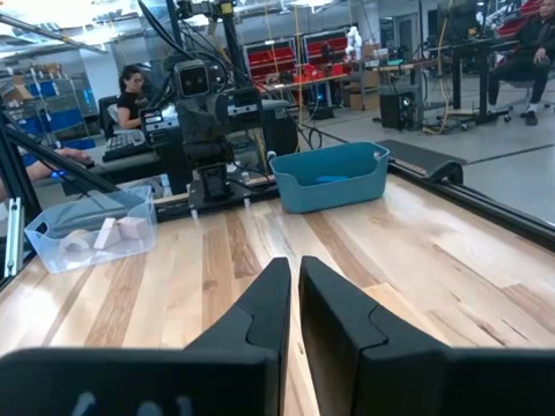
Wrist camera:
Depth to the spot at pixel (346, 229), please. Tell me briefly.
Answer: That's 57.8 centimetres.
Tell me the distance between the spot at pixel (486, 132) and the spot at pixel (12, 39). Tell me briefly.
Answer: It comes to 513.7 centimetres.
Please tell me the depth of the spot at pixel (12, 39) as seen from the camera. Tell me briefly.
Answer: Its depth is about 373.0 centimetres.
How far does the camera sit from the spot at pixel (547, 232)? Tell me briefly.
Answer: Maybe 45.0 centimetres.
